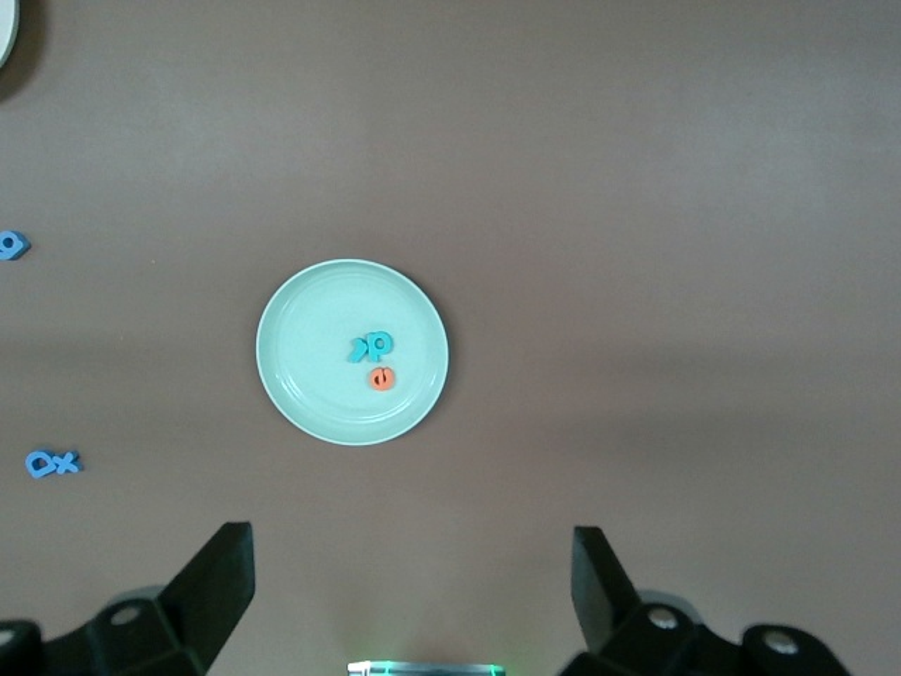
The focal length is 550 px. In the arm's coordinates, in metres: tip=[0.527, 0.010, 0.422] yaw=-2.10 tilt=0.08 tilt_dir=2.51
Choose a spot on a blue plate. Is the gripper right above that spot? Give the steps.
Blue plate: pixel (324, 317)
Where the gripper would land: (442, 324)
Offset right in the picture: about -0.126 m
Offset up in the picture: about 0.005 m
Picture right, in the arm's axes = (cos(yaw), sin(yaw)) = (cos(-2.10), sin(-2.10)) = (-0.505, -0.863)
Picture up, in the arm's axes = (-sin(yaw), cos(yaw)) = (0.863, -0.505)
Move = offset right * picture right + offset up * picture up = -0.126 * (-0.505, -0.863) + 0.005 * (0.863, -0.505) = (0.068, 0.106) m
New position = tip + move = (0.527, 0.010) + (0.068, 0.106) = (0.595, 0.116) m
Distance to move = sqrt(0.068^2 + 0.106^2) = 0.126 m
Lined up (within 0.02 m)? 0.126 >= 0.02, so no
